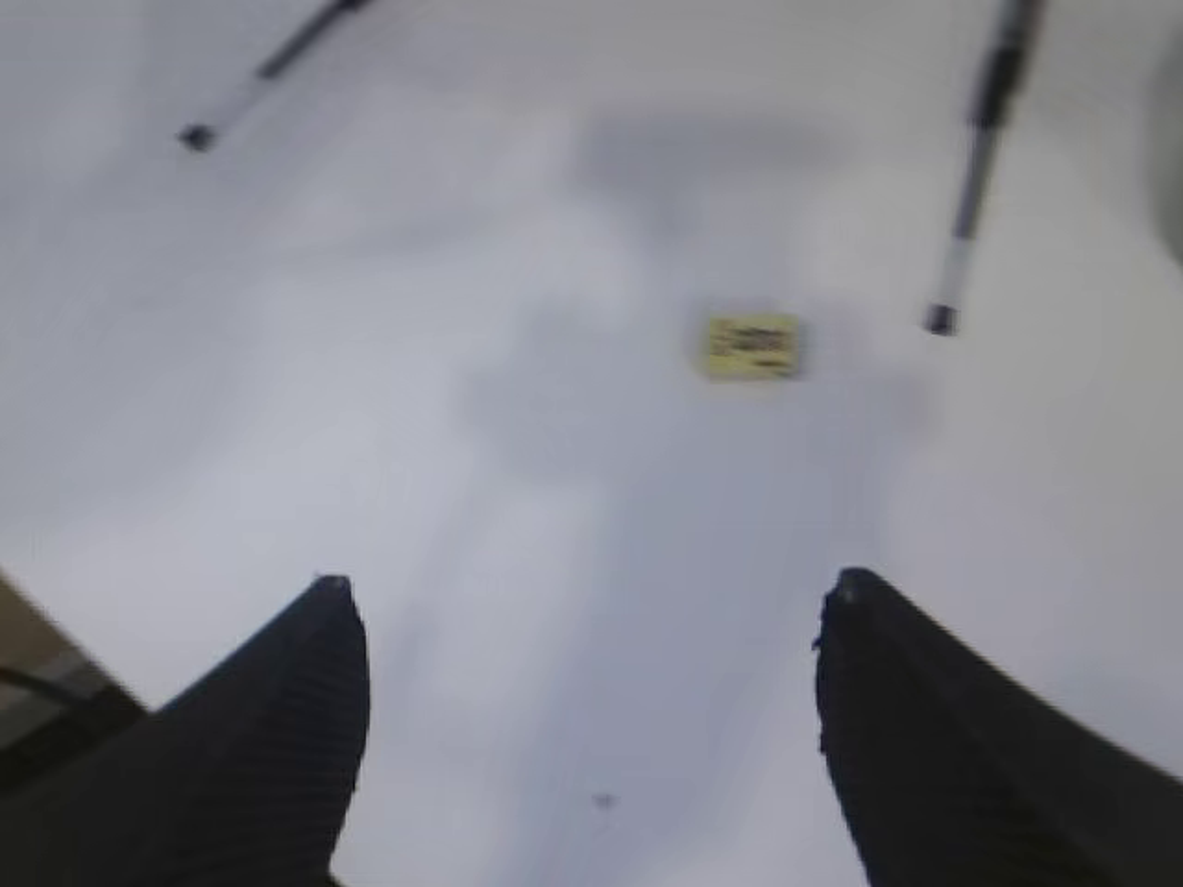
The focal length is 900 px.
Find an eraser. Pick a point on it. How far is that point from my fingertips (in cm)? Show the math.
Where the fingertips would meet: pixel (586, 600), depth ≈ 12.1 cm
Eraser: pixel (753, 346), depth ≈ 32.0 cm
Forward = object depth − fingertip depth = 32.0 − 12.1 = 19.9 cm
Right of the fingertips ≈ 5.7 cm
Down from the fingertips ≈ -4.8 cm
Distance = √(forward² + right² + down²) = √(19.9² + 5.7² + (-4.8)²) = 21.2 cm
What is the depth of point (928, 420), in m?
0.32
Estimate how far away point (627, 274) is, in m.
0.34
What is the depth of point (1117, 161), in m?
0.34
